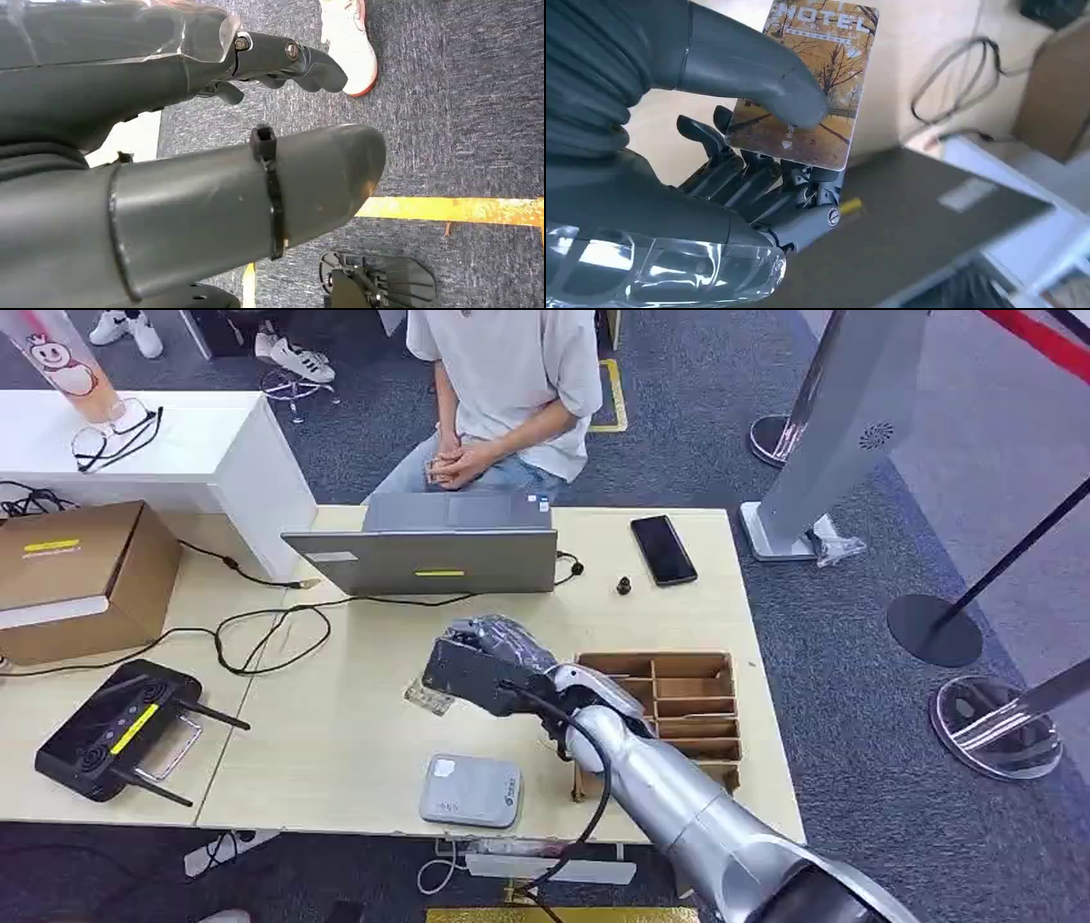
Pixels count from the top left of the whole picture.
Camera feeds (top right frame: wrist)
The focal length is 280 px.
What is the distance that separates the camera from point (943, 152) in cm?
57.2

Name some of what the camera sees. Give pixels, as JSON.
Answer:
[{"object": "hotel card", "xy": [839, 71]}]

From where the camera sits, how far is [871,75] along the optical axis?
38.9 cm

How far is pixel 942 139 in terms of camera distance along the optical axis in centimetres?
55.0
